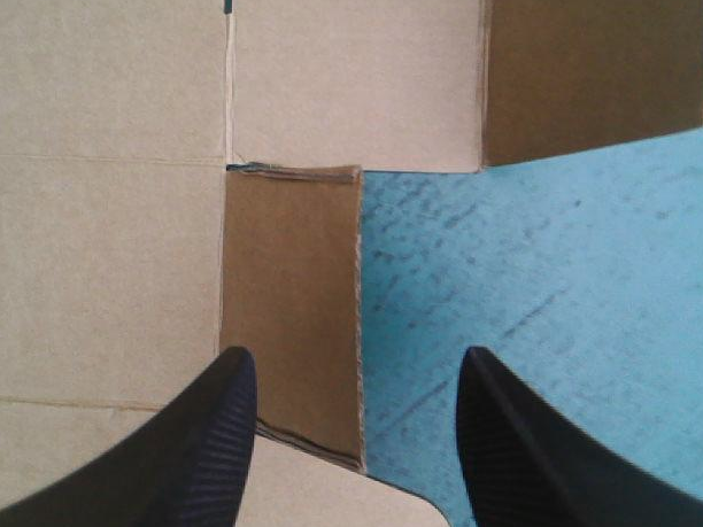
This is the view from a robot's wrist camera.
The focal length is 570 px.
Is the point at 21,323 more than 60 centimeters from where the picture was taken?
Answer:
No.
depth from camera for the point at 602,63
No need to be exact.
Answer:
15 centimeters.
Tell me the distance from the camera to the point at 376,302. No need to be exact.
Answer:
23 centimeters.
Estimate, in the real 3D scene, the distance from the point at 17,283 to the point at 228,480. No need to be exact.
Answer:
18 centimeters.
